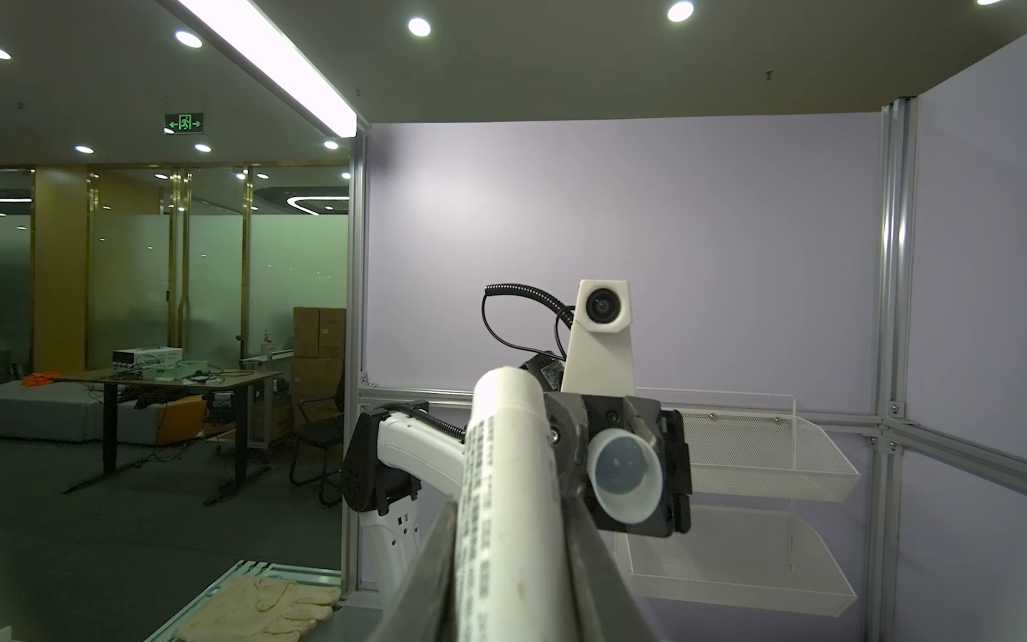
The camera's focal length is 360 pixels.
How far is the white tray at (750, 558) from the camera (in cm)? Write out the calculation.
Actual size ≈ 17.1 cm
Edges: (731, 605), (741, 508)
Size in the image = √((741 − 731)² + (605 − 508)²) = 98 px
Depth = focal length × actual size ÷ size in the image = 360 × 17.1 ÷ 98 = 62.8 cm
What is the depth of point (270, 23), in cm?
53.7
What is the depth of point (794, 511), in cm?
68.7
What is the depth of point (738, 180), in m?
0.703
